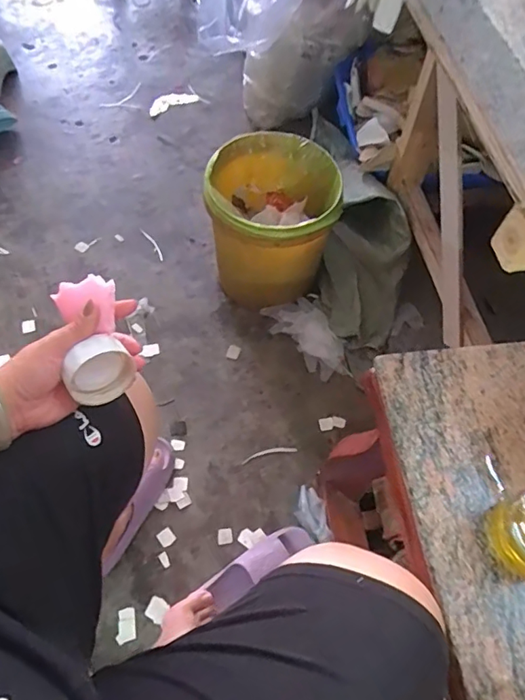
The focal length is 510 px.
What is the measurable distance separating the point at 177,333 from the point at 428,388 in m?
0.691

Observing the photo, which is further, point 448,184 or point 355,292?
point 355,292

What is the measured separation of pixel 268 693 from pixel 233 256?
2.559 feet

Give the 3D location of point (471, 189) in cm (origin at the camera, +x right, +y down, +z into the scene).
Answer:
(47.5, -36.6, 117.0)

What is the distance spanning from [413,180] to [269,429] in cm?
63.8

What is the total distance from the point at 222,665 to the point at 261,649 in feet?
0.106

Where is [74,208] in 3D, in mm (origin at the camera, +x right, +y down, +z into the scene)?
(-485, -365, 1326)

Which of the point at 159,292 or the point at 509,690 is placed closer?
the point at 509,690

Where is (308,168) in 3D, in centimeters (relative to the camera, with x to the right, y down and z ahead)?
(9.7, -38.5, 108.9)

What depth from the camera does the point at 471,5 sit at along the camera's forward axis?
47.1cm

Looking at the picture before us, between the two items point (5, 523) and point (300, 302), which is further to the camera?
point (300, 302)

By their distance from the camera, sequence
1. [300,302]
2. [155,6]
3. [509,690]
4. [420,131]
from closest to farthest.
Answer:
[509,690] < [420,131] < [300,302] < [155,6]

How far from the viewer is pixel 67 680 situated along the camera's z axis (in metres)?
0.352

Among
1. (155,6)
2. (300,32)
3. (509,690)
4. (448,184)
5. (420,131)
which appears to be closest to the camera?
(509,690)

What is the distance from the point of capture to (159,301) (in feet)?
3.902

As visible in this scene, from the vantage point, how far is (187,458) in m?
1.003

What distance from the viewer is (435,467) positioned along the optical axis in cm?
53.4

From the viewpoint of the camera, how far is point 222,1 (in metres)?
1.277

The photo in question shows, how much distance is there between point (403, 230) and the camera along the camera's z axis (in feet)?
3.731

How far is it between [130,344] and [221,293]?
708mm

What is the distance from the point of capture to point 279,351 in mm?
1148

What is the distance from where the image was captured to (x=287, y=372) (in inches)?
44.44
